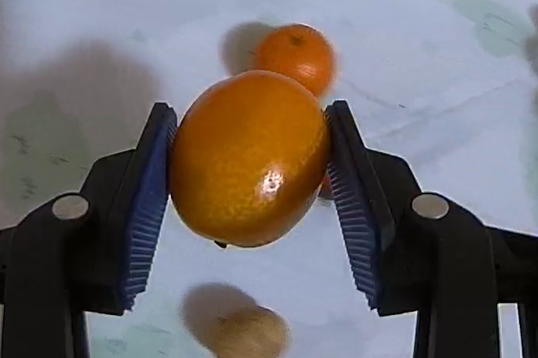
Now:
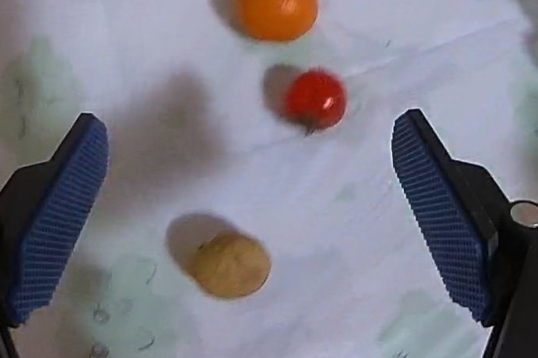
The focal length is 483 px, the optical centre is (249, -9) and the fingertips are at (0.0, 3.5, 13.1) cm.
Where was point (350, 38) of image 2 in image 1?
[366, 101]
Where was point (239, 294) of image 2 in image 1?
out of view
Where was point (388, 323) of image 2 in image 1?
out of view
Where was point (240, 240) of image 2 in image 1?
[257, 313]
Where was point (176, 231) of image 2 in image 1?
[192, 302]
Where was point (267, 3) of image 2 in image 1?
[285, 65]
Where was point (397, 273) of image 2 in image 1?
[407, 336]
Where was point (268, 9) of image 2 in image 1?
[286, 71]
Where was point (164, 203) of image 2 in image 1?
[178, 273]
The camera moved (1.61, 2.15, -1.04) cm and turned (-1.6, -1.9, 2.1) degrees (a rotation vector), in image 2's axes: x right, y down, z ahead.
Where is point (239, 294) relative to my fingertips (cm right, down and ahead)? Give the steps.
Match in image 1: out of view, so can't triangulate
Depth: about 14.2 cm
Right of the camera: about -0.3 cm
Down from the camera: about 10.4 cm
Offset = (right, down, depth) - fingertips = (-0.3, 10.4, 14.2) - (0.0, 3.5, 13.1) = (-0.3, 6.9, 1.1) cm
Would closing now pinch that exact spot? no
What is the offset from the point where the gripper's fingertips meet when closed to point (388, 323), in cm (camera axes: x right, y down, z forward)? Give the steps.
Match in image 1: out of view, so can't triangulate
Depth: about 14.8 cm
Right of the camera: about 5.4 cm
Down from the camera: about 12.9 cm
Offset = (right, down, depth) - fingertips = (5.4, 12.9, 14.8) - (0.0, 3.5, 13.1) = (5.4, 9.4, 1.7) cm
Would closing now pinch that exact spot? no
